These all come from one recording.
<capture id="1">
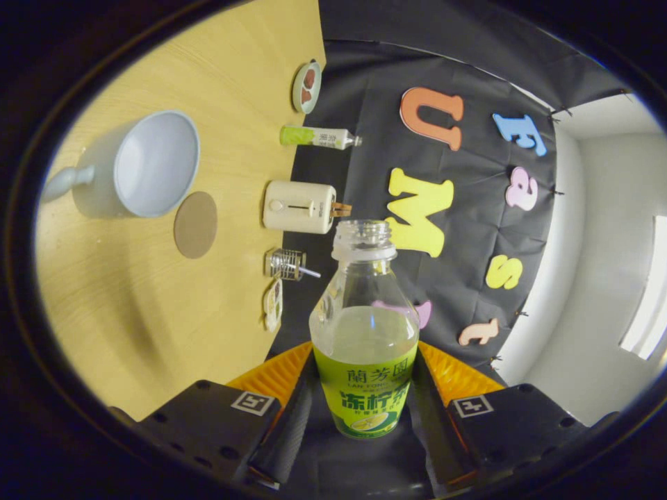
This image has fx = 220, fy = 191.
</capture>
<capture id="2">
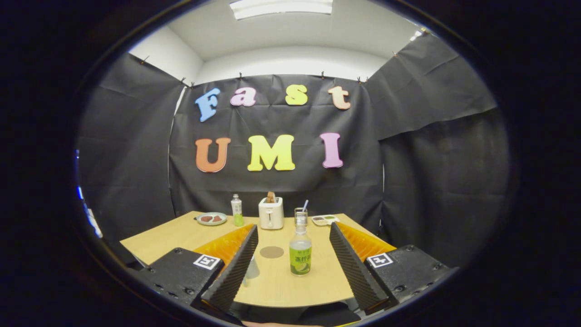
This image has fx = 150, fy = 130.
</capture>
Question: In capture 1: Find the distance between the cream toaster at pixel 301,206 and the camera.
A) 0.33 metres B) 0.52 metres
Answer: B)

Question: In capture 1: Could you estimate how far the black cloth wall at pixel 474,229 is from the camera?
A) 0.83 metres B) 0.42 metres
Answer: A)

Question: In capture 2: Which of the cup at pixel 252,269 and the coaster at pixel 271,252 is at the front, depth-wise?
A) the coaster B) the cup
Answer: B)

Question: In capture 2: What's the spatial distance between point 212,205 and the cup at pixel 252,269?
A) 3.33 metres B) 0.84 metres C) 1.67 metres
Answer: B)

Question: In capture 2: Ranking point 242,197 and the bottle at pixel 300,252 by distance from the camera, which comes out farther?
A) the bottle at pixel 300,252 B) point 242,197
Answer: B)

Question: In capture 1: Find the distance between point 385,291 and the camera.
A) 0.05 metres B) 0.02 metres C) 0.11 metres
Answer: C)

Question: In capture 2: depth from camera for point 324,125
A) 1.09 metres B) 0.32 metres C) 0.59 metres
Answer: A)

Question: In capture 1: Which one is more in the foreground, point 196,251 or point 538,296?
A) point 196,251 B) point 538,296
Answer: A)

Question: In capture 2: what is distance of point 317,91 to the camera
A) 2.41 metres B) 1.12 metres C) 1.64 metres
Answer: B)

